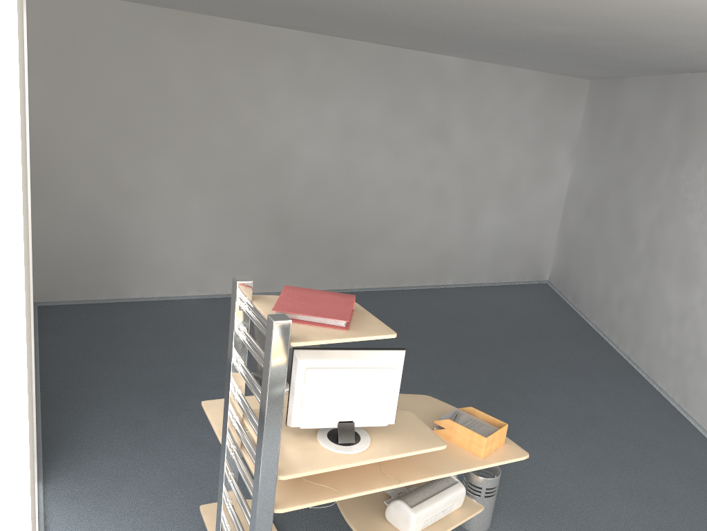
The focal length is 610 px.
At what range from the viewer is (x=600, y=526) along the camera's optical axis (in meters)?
3.82

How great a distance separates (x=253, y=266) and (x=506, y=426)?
4482mm

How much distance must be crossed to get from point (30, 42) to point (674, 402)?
6.72 m

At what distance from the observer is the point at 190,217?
662 cm

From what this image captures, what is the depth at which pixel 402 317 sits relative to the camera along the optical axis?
7.11 m

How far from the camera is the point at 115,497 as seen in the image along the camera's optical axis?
11.7 feet

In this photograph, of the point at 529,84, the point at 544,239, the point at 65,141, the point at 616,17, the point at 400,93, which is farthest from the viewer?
the point at 544,239

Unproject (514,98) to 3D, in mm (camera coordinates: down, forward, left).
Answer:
(-2210, 8117, -2137)

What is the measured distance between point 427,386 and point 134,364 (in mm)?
2523

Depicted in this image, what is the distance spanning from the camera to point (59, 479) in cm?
365

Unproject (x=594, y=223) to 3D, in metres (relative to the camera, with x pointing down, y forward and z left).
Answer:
(-0.54, 7.94, -3.12)

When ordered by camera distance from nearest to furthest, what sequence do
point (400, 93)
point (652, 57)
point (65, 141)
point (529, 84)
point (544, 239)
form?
point (652, 57), point (65, 141), point (400, 93), point (529, 84), point (544, 239)

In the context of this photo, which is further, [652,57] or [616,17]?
[652,57]

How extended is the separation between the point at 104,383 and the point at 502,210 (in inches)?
228

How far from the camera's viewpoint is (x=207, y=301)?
6.84m

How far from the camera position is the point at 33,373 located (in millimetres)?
3347

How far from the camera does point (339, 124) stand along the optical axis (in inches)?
279

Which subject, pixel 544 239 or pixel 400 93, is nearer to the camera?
pixel 400 93

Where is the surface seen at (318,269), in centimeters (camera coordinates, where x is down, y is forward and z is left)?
(6, 753, 43)

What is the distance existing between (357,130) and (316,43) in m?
1.08

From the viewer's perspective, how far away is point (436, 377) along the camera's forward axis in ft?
18.5

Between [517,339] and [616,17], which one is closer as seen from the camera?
[616,17]

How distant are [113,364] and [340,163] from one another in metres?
3.47
